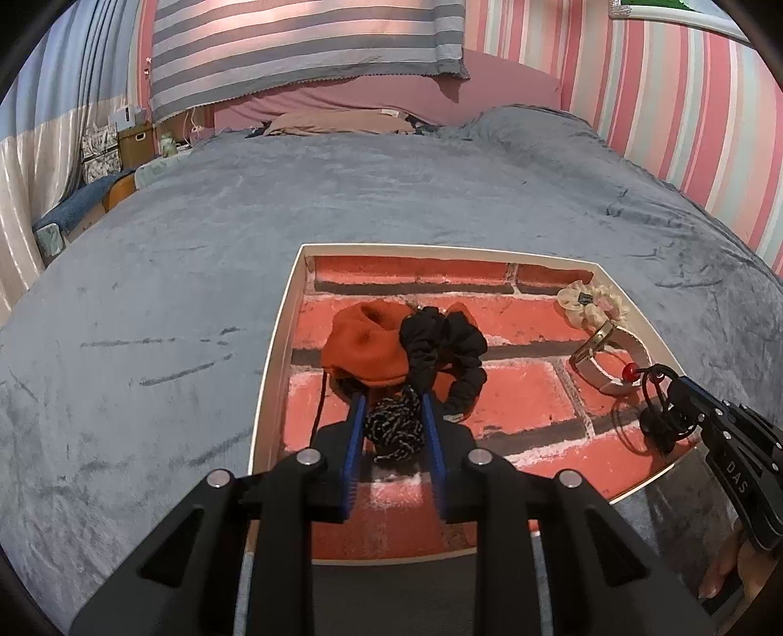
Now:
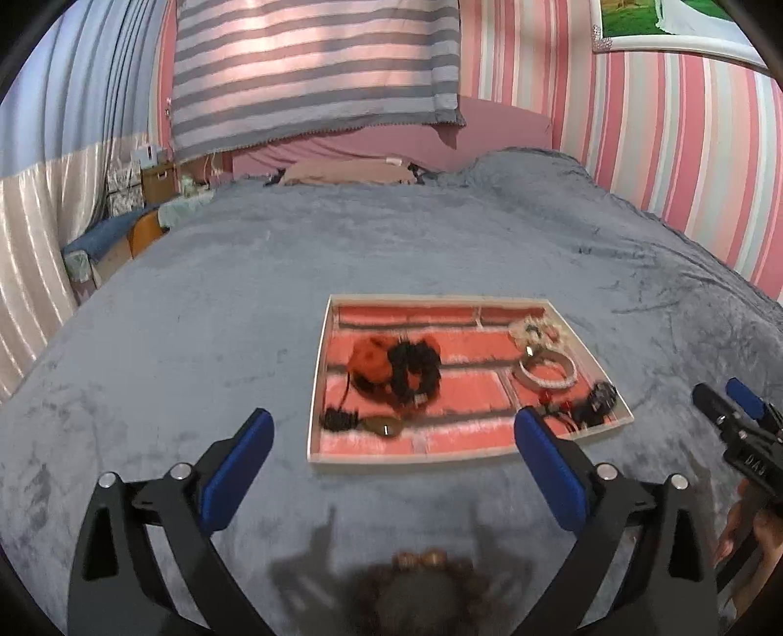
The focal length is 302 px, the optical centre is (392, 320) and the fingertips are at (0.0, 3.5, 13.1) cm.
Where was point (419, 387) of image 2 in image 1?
[449, 393]
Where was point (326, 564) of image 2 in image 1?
out of view
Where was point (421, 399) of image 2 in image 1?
[452, 415]
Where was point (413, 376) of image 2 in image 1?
[442, 375]
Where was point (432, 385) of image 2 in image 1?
[473, 390]
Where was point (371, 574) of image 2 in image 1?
out of view
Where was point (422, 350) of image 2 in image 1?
[460, 327]
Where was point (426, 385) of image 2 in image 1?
[461, 389]
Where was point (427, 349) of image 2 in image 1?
[468, 326]
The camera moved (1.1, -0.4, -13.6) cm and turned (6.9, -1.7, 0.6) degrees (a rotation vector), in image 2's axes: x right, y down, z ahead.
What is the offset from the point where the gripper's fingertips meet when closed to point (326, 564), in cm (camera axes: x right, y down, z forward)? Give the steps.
In image 1: out of view, so can't triangulate
Depth by eye ≈ 16.6 cm
Right of the camera ≈ -4.9 cm
Down from the camera ≈ 18.2 cm
From the fingertips = (right, down, depth) - fingertips = (-4.9, 18.2, 16.6) - (0.0, 3.5, 13.1) = (-4.9, 14.7, 3.5) cm
Between the fingers? no
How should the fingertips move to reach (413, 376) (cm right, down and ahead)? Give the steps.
In image 1: (442, 375)
Lens distortion: small
Corrected for the turn = (442, 375) rotated by (-6.9, 1.7, -0.6) degrees = (454, 413)
Disparity in x = 454 - 413 = 41 px
Pixels from centre = 454 - 392 = 62 px
Depth = (focal length × move right - pixels from centre × move ahead) / disparity = (302 × 1.1 - 62 × (-13.6)) / 41 = (332.2 - (-843.2)) / 41 = 1175.4 / 41 = 28.7 cm
Right of the camera = (x - centre x) × depth / focal length = (413 - 392) × 28.7 / 302 = 2.0 cm
Down from the camera = (y - centre y) × depth / focal length = (376 - 320) × 28.7 / 302 = 5.3 cm
From the fingertips = (right, down, depth) - fingertips = (2.0, 5.3, 28.7) - (0.0, 3.5, 13.1) = (2.0, 1.8, 15.6) cm
Between the fingers? no
